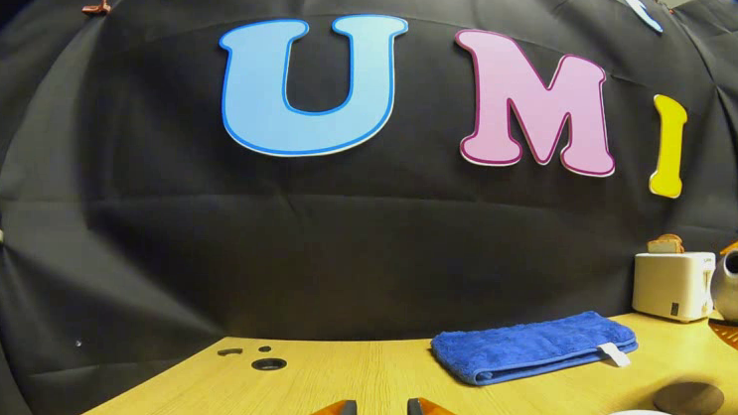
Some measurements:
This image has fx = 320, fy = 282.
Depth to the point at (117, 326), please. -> about 419 mm
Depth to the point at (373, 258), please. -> about 513 mm
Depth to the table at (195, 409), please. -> about 232 mm
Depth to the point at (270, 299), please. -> about 509 mm
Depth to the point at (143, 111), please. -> about 462 mm
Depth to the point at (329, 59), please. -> about 486 mm
